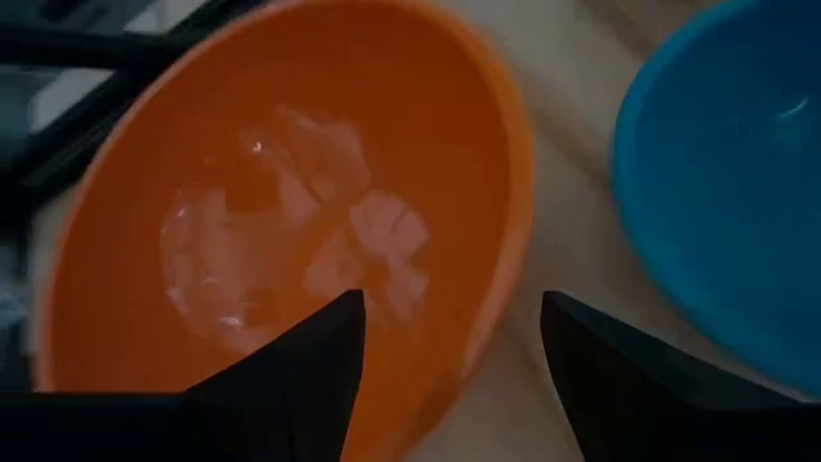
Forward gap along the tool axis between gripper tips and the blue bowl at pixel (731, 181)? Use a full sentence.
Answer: Moving straight along its axis, the tool tip reaches the level of the blue bowl at pixel (731, 181) after 7.7 cm.
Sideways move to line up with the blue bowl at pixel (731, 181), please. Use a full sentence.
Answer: Seen from the wrist camera, the blue bowl at pixel (731, 181) is offset from the fingertips by 12.5 cm right.
